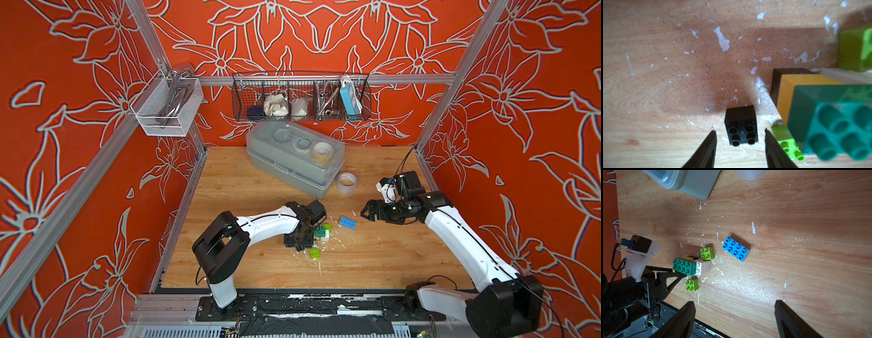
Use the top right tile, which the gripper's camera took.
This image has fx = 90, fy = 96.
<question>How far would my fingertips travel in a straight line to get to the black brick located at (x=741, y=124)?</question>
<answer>1.1 cm, roughly.</answer>
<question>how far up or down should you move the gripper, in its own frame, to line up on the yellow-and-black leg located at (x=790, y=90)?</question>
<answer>Jog 5.5 cm up.</answer>
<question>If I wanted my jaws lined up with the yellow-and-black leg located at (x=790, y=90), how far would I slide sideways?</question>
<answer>3.4 cm right, approximately.</answer>
